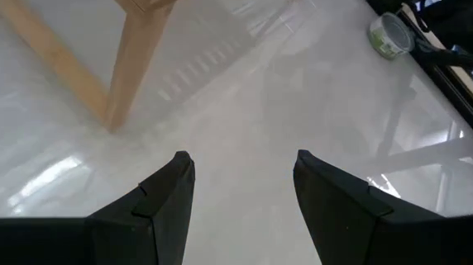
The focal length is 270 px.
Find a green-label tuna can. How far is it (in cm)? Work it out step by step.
Pixel: (391, 39)
Endpoints: (377, 19), (402, 53)
Span in the image = √((402 − 377)² + (53 − 19)²) = 42 px
Physical span ≈ 8.0 cm
Depth = focal length × physical span / span in the image = 270 × 8.0 / 42 = 51.4 cm
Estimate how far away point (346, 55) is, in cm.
45.2
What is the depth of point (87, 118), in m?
0.233
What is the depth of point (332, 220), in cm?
7.5
